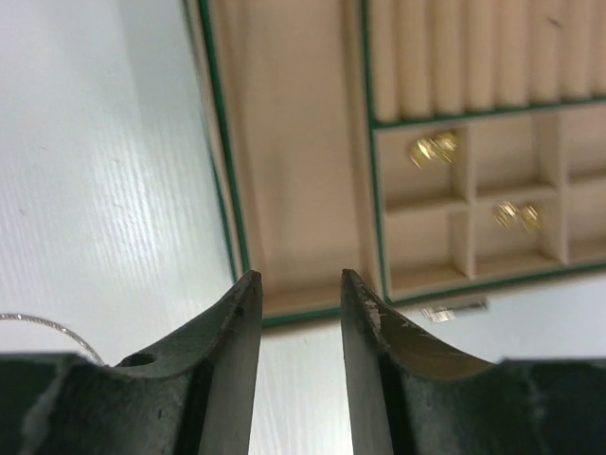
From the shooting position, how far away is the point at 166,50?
0.218 metres

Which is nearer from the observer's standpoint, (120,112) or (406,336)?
(406,336)

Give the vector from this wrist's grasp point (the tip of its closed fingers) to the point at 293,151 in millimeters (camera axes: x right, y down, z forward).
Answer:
(-4, -55, 46)

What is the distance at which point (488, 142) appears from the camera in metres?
0.209

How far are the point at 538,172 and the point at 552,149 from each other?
0.046 ft

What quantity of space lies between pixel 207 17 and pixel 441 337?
0.244 metres

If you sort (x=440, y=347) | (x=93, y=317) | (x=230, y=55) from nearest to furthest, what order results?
(x=440, y=347) → (x=230, y=55) → (x=93, y=317)

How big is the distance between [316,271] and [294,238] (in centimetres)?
2.1

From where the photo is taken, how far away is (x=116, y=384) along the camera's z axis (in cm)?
4.1

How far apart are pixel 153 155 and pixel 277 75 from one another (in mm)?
90

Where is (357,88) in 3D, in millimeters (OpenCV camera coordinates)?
(25, -63, 187)

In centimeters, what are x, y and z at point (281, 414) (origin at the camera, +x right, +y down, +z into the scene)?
(-1.5, 13.1, 28.6)

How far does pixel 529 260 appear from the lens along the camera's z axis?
221mm

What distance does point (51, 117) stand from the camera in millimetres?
220

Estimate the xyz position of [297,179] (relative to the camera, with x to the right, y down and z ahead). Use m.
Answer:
(-0.002, -0.023, 0.199)

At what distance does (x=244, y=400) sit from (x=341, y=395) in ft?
0.674

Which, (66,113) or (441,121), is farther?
(66,113)

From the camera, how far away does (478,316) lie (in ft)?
0.937

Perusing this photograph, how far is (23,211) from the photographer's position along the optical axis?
0.230m

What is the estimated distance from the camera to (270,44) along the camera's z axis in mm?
185

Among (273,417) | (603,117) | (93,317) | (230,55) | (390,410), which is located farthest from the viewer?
(273,417)

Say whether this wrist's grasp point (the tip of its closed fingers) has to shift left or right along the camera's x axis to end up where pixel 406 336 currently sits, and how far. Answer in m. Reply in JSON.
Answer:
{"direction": "right", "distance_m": 0.023}

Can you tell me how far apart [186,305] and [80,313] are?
6.4 centimetres

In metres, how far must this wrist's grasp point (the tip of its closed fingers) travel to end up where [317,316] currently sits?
0.061

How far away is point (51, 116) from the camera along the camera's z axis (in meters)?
0.220

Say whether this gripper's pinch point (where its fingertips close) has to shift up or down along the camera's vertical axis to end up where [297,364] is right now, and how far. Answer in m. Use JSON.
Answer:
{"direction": "down", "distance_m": 0.074}

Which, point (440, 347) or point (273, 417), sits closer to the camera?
point (440, 347)
